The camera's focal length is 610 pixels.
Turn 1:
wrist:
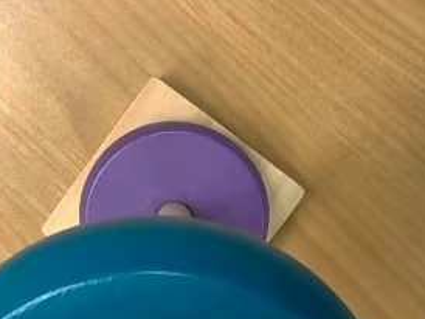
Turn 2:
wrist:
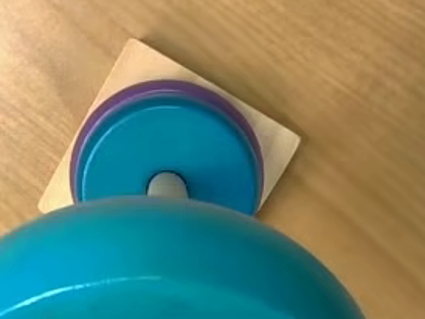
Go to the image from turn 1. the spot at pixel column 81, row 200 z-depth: 24.2 centimetres
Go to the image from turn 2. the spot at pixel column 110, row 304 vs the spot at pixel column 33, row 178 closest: The spot at pixel column 110, row 304
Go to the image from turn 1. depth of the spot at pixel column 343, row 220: 28.8 centimetres
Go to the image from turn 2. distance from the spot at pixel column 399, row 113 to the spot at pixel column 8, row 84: 17.4 centimetres
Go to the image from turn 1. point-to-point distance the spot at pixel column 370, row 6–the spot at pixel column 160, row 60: 9.6 centimetres
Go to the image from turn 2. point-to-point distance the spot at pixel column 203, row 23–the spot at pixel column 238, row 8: 1.6 centimetres
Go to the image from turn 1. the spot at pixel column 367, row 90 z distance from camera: 28.2 centimetres
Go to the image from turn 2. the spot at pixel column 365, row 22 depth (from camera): 27.0 centimetres
